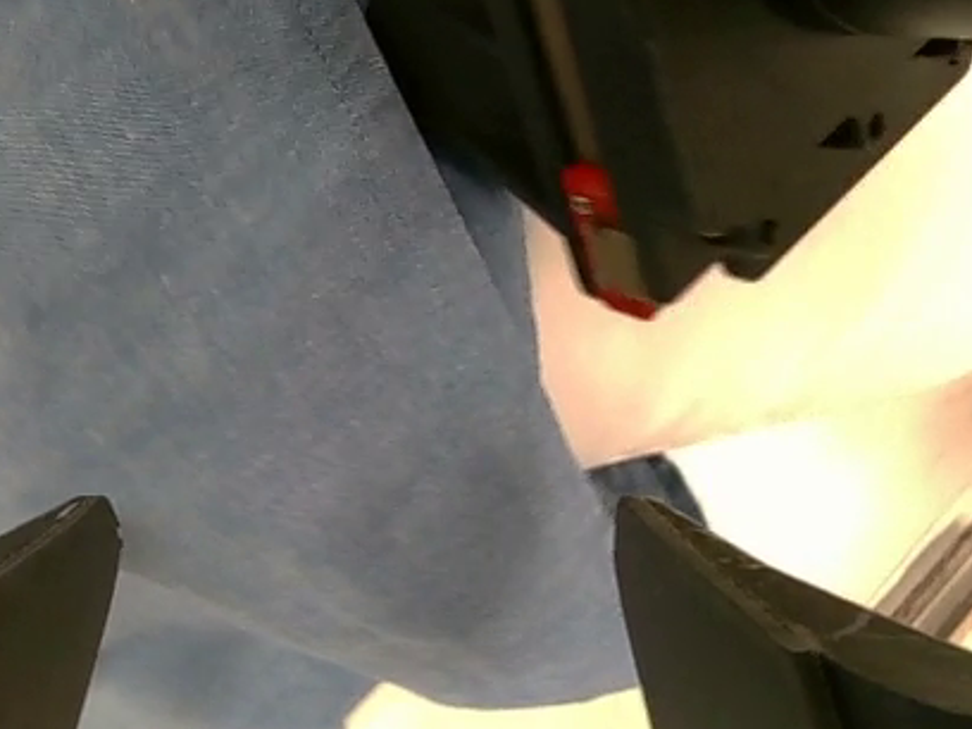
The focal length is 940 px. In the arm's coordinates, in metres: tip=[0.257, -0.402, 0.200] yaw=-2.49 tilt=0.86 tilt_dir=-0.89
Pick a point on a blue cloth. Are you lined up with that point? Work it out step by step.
Blue cloth: at (36, 189)
Where the gripper would land if lowered vertically: (367, 494)
Error right in the picture ~ -0.057 m
Error up in the picture ~ 0.054 m
Picture right, in the arm's axes = (cos(yaw), sin(yaw)) = (cos(-2.49), sin(-2.49)) = (-0.795, -0.606)
Picture up, in the arm's axes = (-sin(yaw), cos(yaw)) = (0.606, -0.795)
Move = error right * picture right + error up * picture up = -0.057 * (-0.795, -0.606) + 0.054 * (0.606, -0.795) = (0.078, -0.008) m
Goal = tip + move = (0.257, -0.402) + (0.078, -0.008) = (0.335, -0.410) m
Distance to move = sqrt(0.078**2 + (-0.008)**2) = 0.078 m
Lined up (within 0.02 m)? 0.078 >= 0.02, so no
